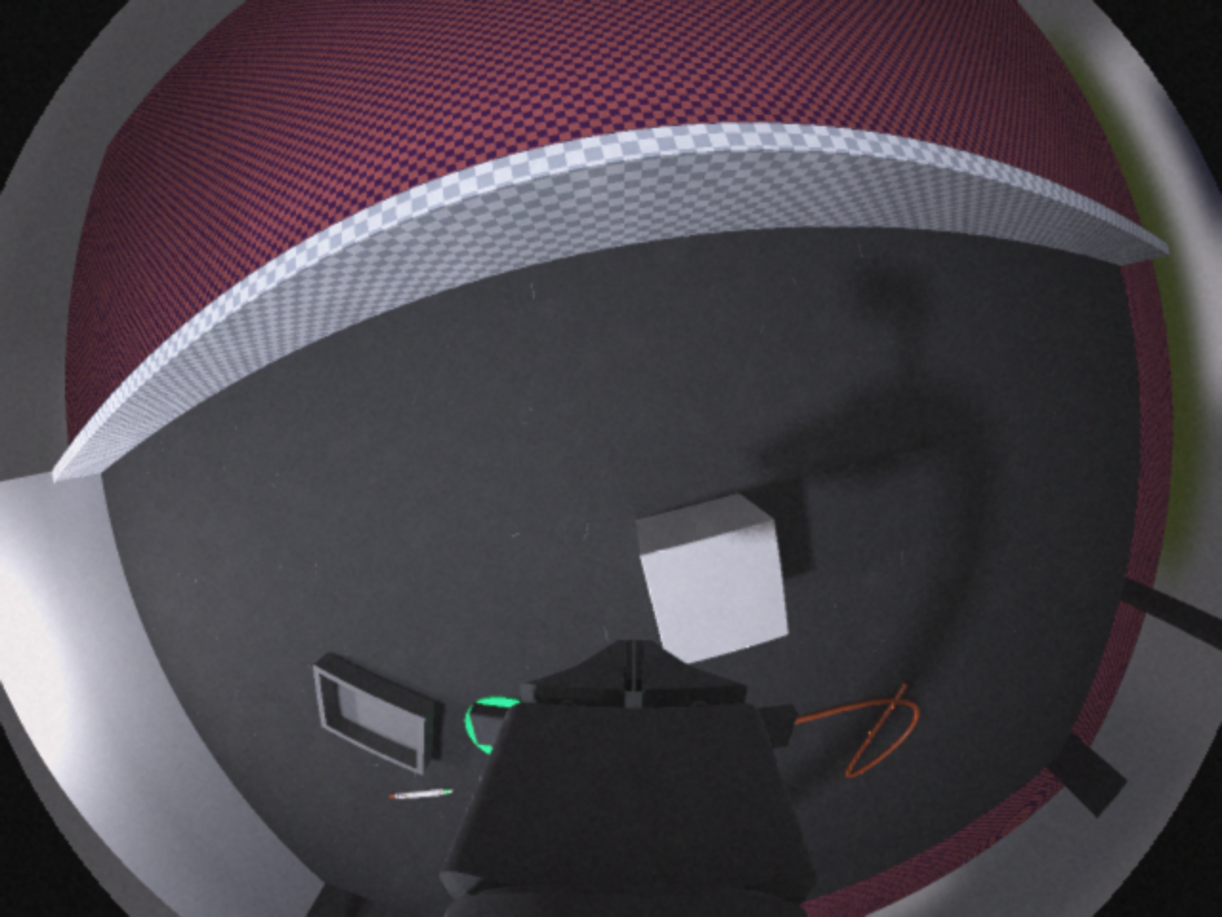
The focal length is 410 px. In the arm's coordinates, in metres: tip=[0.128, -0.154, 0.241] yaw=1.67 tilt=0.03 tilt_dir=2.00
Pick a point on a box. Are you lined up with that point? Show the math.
Box: at (713, 577)
Going straight down, the gripper lands at: (627, 521)
Gap right in the picture: about 0.052 m
Gap up in the picture: about -0.014 m
Picture right, in the arm's axes = (cos(yaw), sin(yaw)) = (cos(1.67), sin(1.67)) = (-0.099, 0.995)
Picture up, in the arm's axes = (-sin(yaw), cos(yaw)) = (-0.995, -0.099)
Move = gap right * picture right + gap up * picture up = 0.052 * (-0.099, 0.995) + (-0.014) * (-0.995, -0.099) = (0.009, 0.053) m
New position = tip + move = (0.128, -0.154) + (0.009, 0.053) = (0.137, -0.101) m
Distance to move = sqrt(0.009^2 + 0.053^2) = 0.054 m
Lined up (within 0.02 m)? 0.054 >= 0.02, so no
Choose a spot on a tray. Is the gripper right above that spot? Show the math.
Tray: at (371, 717)
Going straight down, the gripper lands at: (627, 521)
Gap right in the picture: about -0.294 m
Gap up in the picture: about -0.251 m
Picture right, in the arm's axes = (cos(yaw), sin(yaw)) = (cos(1.67), sin(1.67)) = (-0.099, 0.995)
Picture up, in the arm's axes = (-sin(yaw), cos(yaw)) = (-0.995, -0.099)
Move = gap right * picture right + gap up * picture up = -0.294 * (-0.099, 0.995) + (-0.251) * (-0.995, -0.099) = (0.279, -0.268) m
New position = tip + move = (0.128, -0.154) + (0.279, -0.268) = (0.407, -0.422) m
Distance to move = sqrt(0.279^2 + (-0.268)^2) = 0.387 m
Lined up (within 0.02 m)? 0.387 >= 0.02, so no
